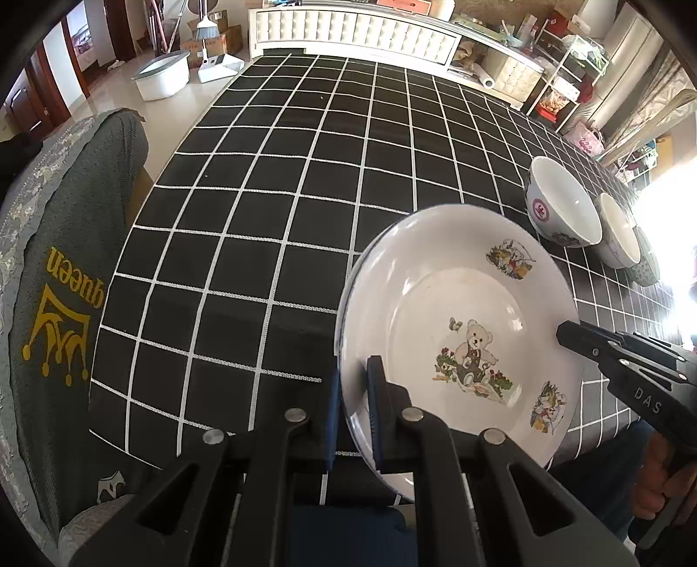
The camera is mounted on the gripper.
1. What is the distance between the camera and point x=458, y=298? Report lengths in m. Answer in JSON.
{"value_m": 0.160}
2. Tell me the distance between point x=458, y=298 and point x=238, y=269. Report lengths in m. Answer in JSON.
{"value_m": 0.152}
3. Point x=501, y=139 from point x=529, y=302, distance? Report lengths in m. Answer in JSON.
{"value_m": 0.283}
4. please estimate depth for point x=452, y=352
Report lengths in m. Answer in JSON.
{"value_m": 0.150}
5. Let me know the depth of point x=238, y=269. Report lengths in m. Answer in JSON.
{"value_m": 0.180}
6. Of point x=506, y=98 and point x=529, y=302, which is a longer way from the camera? Answer in JSON.
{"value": "point x=506, y=98"}
